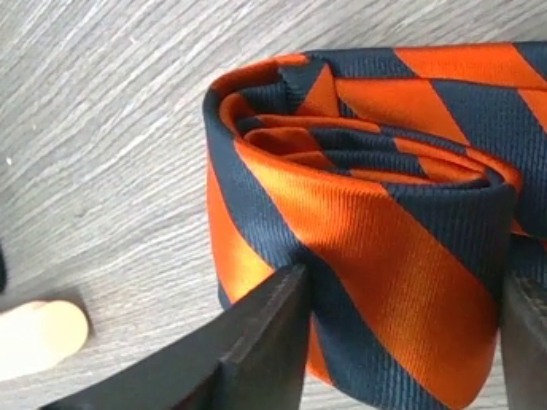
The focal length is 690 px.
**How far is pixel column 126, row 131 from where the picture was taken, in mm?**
275 mm

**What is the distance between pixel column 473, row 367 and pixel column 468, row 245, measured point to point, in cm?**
2.9 cm

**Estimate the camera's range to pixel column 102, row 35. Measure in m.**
0.272 m

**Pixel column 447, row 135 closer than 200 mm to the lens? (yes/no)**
yes

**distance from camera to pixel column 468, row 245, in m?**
0.124 m

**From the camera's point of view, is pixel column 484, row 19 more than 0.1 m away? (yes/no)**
yes

